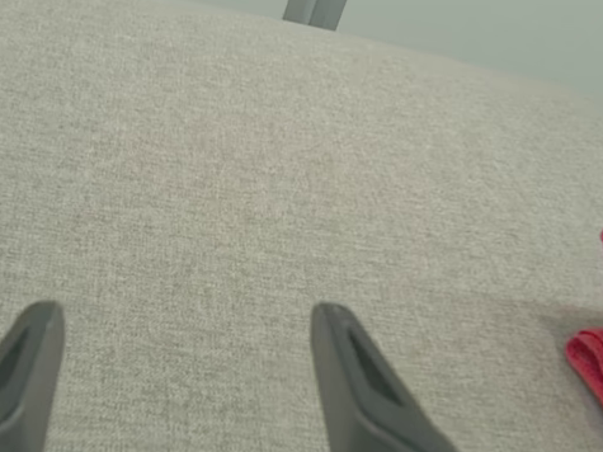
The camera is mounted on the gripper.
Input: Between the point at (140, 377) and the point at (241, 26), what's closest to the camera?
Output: the point at (140, 377)
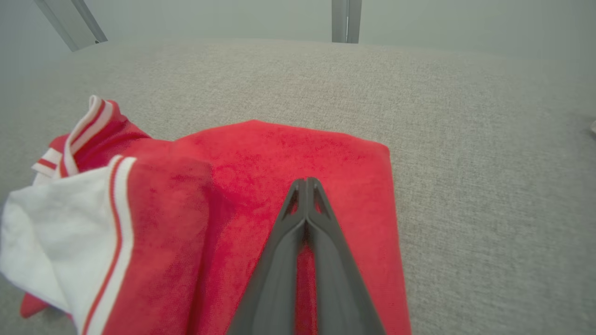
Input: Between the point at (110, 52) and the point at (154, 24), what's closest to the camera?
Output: the point at (110, 52)
